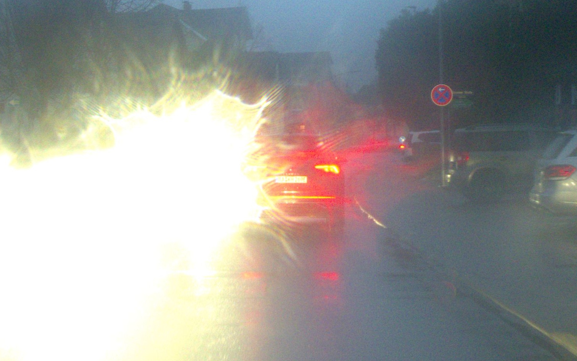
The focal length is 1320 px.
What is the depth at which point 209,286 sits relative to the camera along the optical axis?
45.8 feet

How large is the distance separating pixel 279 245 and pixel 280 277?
20.3 inches

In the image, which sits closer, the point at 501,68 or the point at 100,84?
the point at 501,68

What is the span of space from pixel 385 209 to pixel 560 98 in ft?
54.6

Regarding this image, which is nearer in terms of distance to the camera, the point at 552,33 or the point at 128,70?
the point at 552,33

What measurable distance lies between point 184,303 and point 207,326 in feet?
5.30

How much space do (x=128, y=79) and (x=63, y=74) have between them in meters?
3.29

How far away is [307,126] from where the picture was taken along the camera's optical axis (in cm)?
2090

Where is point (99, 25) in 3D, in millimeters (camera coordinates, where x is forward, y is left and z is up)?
(49068, 7035, 5732)

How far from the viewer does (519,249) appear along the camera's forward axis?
1779 centimetres

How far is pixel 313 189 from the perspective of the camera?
2103 cm

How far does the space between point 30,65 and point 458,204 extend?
54.8 ft

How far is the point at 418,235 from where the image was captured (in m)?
19.3

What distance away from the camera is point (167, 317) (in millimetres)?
11104

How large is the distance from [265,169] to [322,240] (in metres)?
1.46

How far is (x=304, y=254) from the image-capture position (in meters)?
21.0

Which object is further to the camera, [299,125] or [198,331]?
[299,125]

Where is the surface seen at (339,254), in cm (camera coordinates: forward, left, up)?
(2093, -81, -116)

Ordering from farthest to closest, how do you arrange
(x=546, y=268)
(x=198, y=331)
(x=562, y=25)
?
(x=562, y=25) → (x=546, y=268) → (x=198, y=331)

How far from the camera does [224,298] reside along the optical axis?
1258cm

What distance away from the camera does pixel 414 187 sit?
121 feet

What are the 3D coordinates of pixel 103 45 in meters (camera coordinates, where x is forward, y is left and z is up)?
(49.26, 6.94, 5.00)

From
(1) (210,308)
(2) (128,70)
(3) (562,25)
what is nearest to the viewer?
(1) (210,308)
